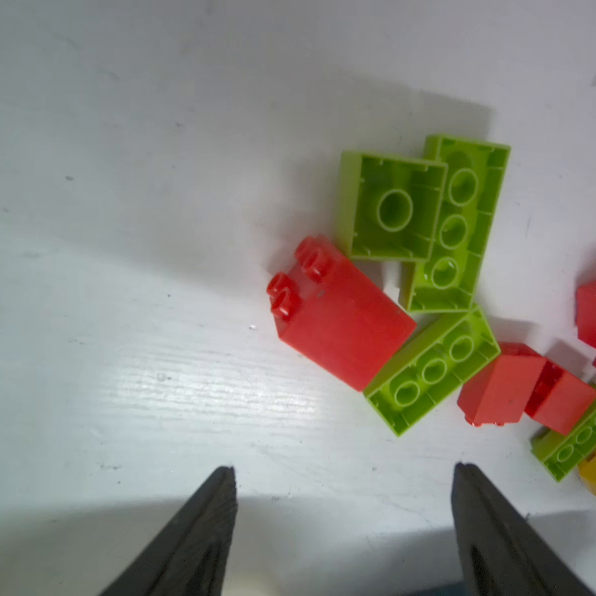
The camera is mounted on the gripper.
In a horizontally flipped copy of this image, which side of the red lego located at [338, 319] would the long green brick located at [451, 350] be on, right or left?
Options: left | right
left

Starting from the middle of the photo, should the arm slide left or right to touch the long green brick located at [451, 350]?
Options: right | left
right

